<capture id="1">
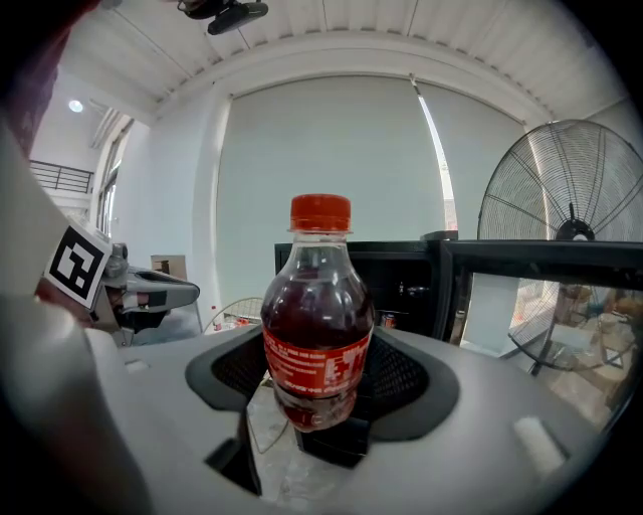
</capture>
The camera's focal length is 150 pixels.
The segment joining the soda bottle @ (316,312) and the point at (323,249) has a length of 1 in.
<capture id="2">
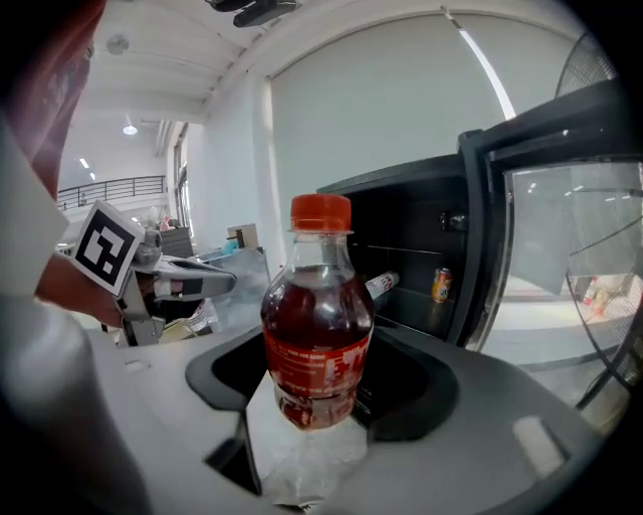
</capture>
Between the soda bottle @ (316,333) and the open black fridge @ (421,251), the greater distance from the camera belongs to the open black fridge.
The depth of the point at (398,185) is 10 in.
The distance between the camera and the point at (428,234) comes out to 19 in.
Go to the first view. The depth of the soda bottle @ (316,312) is 2 in.
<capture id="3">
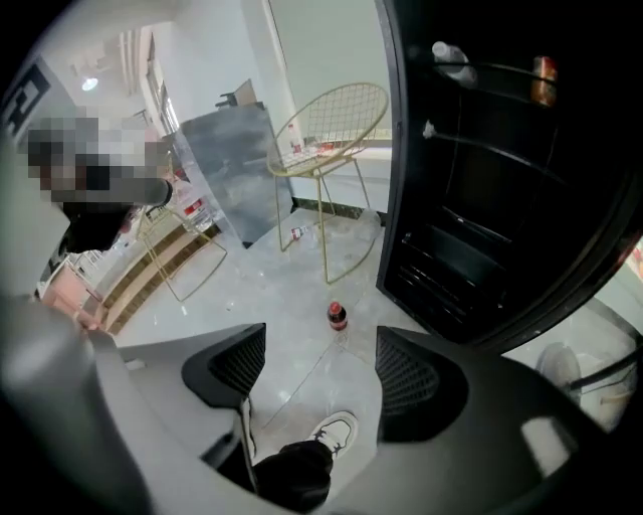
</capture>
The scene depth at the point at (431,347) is 2 in.
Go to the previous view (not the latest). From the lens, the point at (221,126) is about 52 in away.
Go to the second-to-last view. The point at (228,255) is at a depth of 40 in.
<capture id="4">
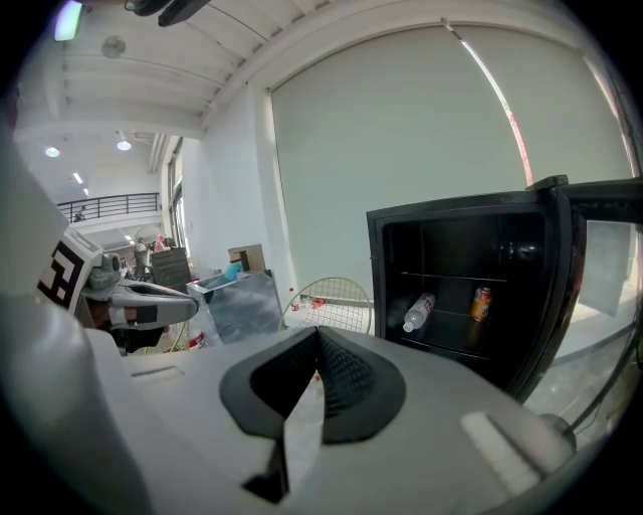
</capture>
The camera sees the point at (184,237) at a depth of 91 in.
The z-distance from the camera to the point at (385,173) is 32 in.
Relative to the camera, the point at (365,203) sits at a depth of 37 in.
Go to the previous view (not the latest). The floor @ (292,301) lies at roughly 26 in from the camera.
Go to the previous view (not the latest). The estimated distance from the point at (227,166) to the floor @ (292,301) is 32 in.
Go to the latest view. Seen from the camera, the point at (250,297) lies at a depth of 38 in.
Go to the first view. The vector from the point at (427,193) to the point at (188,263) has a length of 70 in.
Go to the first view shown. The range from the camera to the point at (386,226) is 37 in.
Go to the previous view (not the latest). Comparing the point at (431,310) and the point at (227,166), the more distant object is the point at (227,166).
